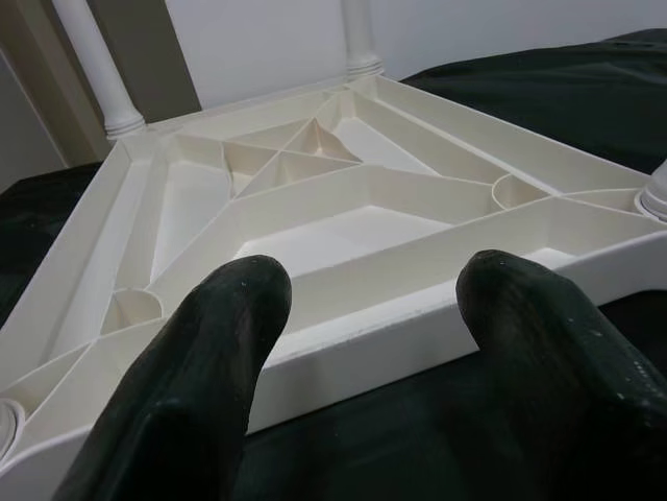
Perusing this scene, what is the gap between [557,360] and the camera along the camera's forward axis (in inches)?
2.51

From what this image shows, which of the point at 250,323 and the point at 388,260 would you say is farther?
the point at 388,260

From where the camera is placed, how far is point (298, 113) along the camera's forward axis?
499 mm

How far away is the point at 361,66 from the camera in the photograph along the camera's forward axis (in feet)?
1.828

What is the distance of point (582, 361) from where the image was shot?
0.060 metres

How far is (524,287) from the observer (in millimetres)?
75

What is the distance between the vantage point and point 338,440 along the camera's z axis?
6.10 inches

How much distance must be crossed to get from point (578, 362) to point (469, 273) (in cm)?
3.6

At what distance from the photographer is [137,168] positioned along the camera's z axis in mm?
431

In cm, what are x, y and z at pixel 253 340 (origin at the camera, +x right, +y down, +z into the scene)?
(-1.5, 1.7, 7.7)

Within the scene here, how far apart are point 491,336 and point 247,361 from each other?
0.048 metres

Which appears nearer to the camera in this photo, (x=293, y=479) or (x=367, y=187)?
(x=293, y=479)

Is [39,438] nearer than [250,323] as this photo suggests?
No

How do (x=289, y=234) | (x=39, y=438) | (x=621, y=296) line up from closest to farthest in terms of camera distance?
(x=39, y=438) → (x=621, y=296) → (x=289, y=234)

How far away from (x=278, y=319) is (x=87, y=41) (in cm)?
50.0

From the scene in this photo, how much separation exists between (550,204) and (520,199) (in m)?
0.039

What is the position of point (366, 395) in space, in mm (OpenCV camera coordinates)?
(12, 57, 168)

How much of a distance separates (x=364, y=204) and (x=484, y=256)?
0.641 ft

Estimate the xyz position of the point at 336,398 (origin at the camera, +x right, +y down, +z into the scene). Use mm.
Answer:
(0, 57, 163)

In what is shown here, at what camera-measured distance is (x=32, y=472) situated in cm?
11.8

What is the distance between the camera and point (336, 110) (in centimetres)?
48.5

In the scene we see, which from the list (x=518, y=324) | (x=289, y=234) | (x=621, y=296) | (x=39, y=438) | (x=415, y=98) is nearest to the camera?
(x=518, y=324)

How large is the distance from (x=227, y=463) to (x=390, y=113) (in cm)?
38.4
